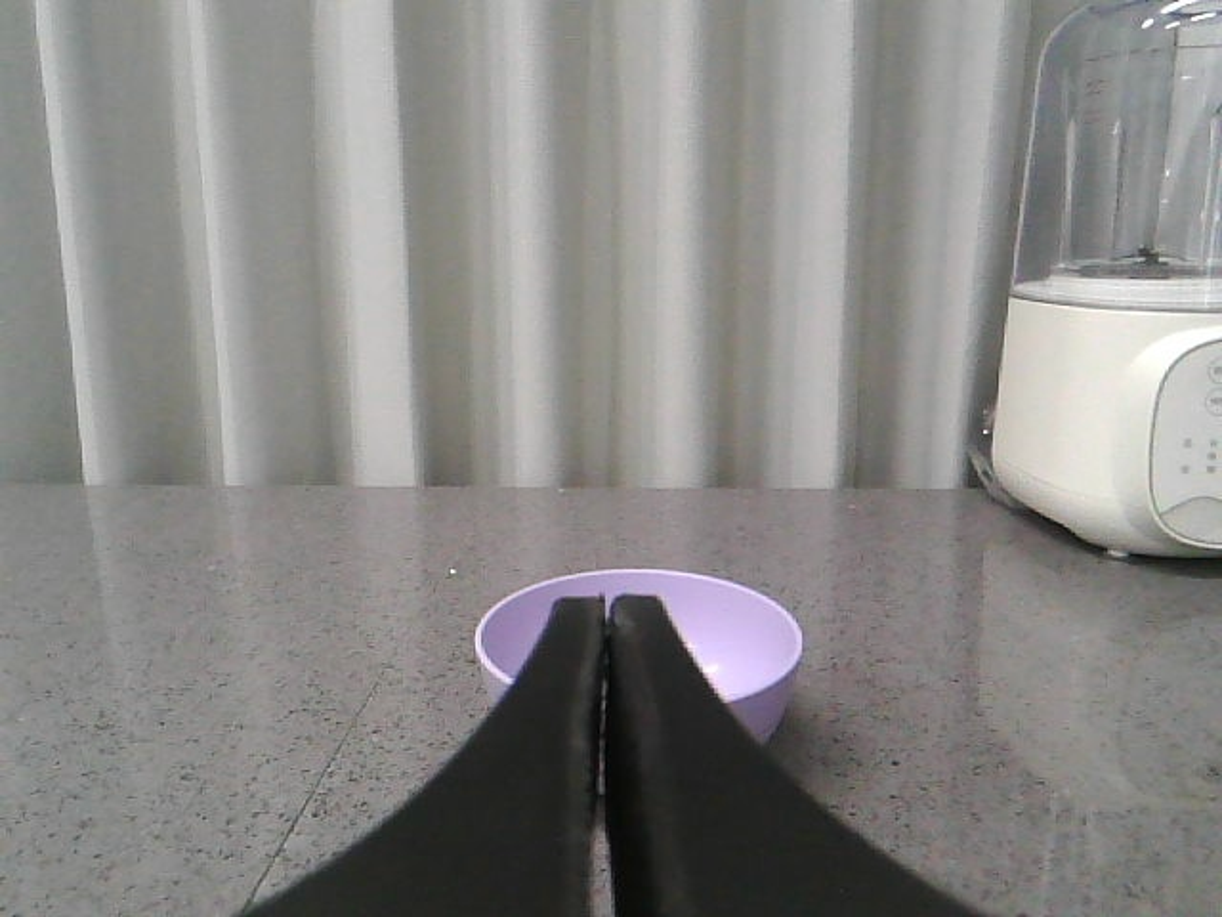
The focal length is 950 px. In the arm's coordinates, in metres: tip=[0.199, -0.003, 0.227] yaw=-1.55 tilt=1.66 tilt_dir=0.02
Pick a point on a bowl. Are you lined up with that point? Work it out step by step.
Bowl: at (736, 648)
Where the gripper would land if it went straight down: below the image
Offset right in the image ≈ 0.058 m
Offset up in the image ≈ 0.274 m
Image right, in the arm's axes = (cos(yaw), sin(yaw)) = (cos(-1.55), sin(-1.55)) = (0.021, -1.000)
Image up, in the arm's axes = (-sin(yaw), cos(yaw)) = (1.000, 0.021)
Move = offset right × image right + offset up × image up = 0.058 × (0.021, -1.000) + 0.274 × (1.000, 0.021) = (0.275, -0.052) m
Target = tip + move = (0.199, -0.003) + (0.275, -0.052) = (0.474, -0.055) m
Distance to move = √(0.275² + (-0.052)²) = 0.280 m
Lined up (within 0.02 m)? 0.280 ≥ 0.02, so no
